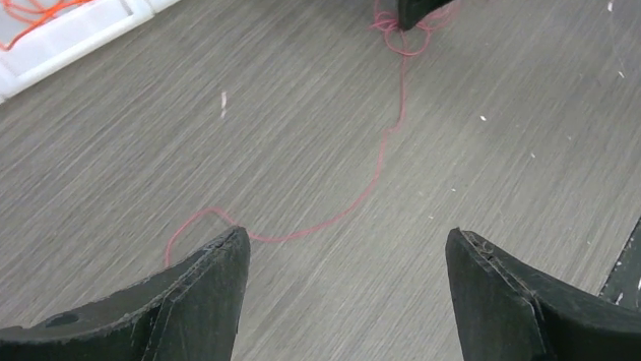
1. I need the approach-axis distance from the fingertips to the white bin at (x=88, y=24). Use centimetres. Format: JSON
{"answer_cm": 21.3}
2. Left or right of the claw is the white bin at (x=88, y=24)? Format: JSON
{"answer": "left"}
